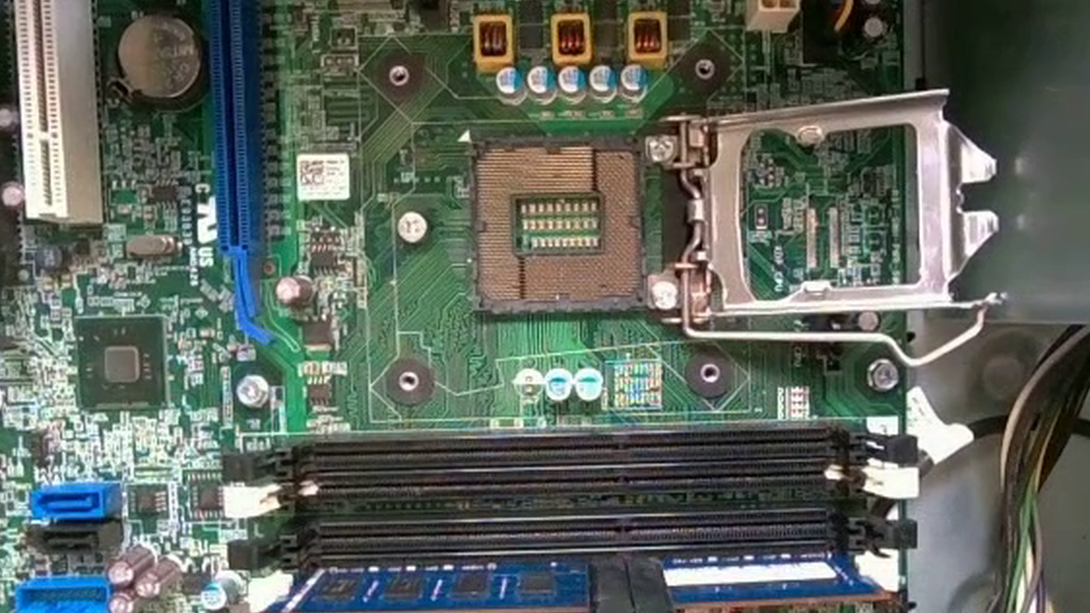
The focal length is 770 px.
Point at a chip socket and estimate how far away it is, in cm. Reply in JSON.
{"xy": [559, 231], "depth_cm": 18.9}
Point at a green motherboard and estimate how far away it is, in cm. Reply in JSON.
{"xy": [421, 303], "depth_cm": 19.1}
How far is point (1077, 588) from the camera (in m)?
0.205
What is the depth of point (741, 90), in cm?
18.8
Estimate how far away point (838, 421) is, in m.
0.190
